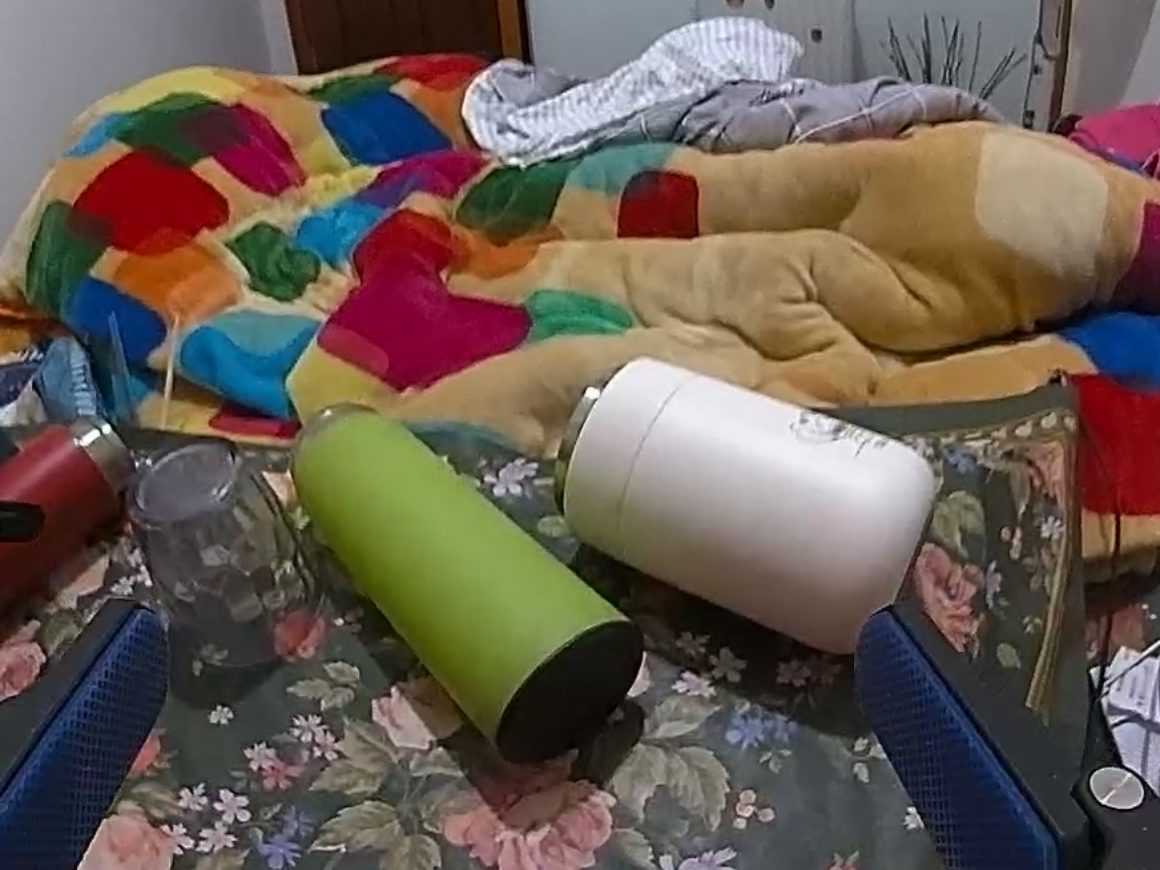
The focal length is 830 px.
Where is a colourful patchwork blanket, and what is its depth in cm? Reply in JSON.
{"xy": [530, 246], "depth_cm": 78.1}
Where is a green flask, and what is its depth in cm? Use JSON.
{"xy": [464, 567], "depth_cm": 29.4}
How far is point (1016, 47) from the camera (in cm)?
178.6
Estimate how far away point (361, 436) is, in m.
0.357
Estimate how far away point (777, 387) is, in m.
0.569
